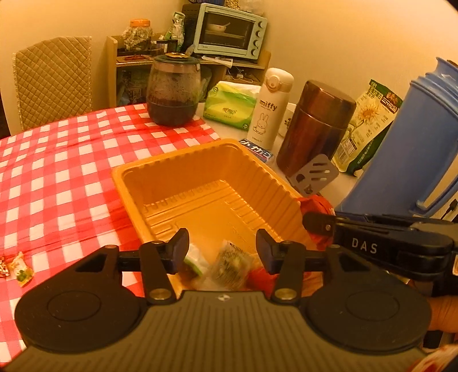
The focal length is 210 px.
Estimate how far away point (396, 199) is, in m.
0.243
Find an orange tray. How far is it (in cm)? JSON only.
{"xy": [215, 190], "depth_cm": 35.7}
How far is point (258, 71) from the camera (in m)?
1.227
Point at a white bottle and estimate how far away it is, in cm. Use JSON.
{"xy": [274, 94], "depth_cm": 40.3}
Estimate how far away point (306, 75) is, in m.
0.983
